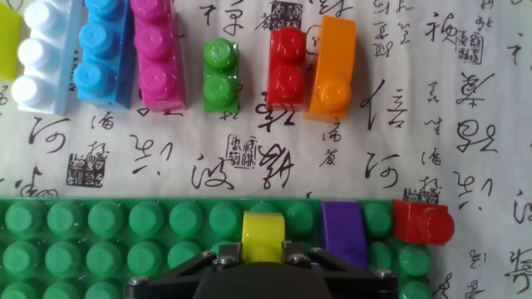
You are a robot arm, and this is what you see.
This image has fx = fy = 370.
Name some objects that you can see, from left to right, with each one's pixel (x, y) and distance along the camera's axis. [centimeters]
- white toy block: [46, 56]; 31.3 cm
- green toy block: [50, 248]; 29.6 cm
- blue toy block: [104, 78]; 29.4 cm
- pink toy block: [160, 79]; 29.2 cm
- green toy block: [220, 89]; 31.4 cm
- red toy block: [288, 44]; 30.3 cm
- purple toy block: [343, 236]; 29.6 cm
- green toy block: [411, 263]; 30.9 cm
- red toy block: [421, 223]; 28.6 cm

